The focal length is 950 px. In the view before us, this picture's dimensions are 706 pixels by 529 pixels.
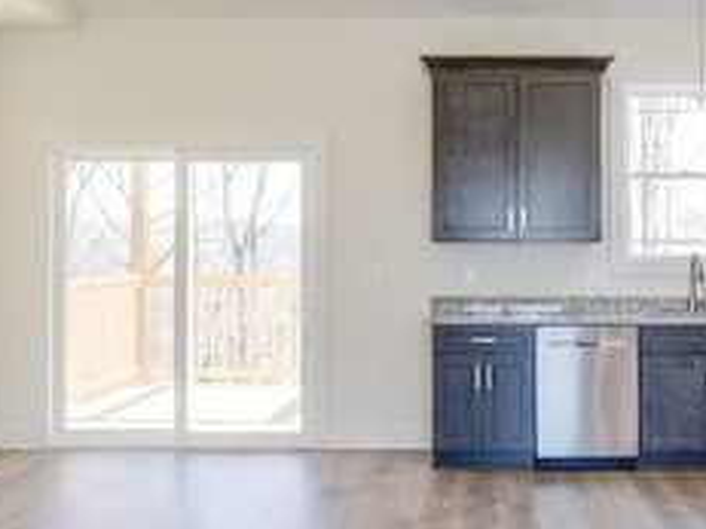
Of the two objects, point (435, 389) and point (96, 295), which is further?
point (96, 295)

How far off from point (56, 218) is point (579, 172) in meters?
3.47

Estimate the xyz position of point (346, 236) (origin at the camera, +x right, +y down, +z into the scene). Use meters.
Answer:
(-0.02, -0.18, 6.35)

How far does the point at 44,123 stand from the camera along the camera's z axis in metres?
6.62

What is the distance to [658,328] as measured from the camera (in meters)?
5.58

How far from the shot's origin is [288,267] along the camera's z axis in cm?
645

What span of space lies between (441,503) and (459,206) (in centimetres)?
191

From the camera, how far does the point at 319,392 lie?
20.8ft

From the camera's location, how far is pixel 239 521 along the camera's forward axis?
4.77m

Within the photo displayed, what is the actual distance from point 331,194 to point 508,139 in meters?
1.24

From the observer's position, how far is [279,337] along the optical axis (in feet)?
21.3

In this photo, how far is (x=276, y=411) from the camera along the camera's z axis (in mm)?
6521

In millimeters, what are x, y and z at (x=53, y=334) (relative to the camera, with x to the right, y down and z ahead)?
(-1938, 462, 6598)

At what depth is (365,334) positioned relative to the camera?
6333mm

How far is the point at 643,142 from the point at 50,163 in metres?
3.96

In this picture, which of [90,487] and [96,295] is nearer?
[90,487]

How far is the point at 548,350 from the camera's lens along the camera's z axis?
18.6ft

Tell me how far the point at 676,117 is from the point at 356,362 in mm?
2710

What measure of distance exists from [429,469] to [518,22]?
9.69 ft

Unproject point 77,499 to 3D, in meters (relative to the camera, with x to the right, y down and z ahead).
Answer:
(-1.43, 1.25, 5.29)
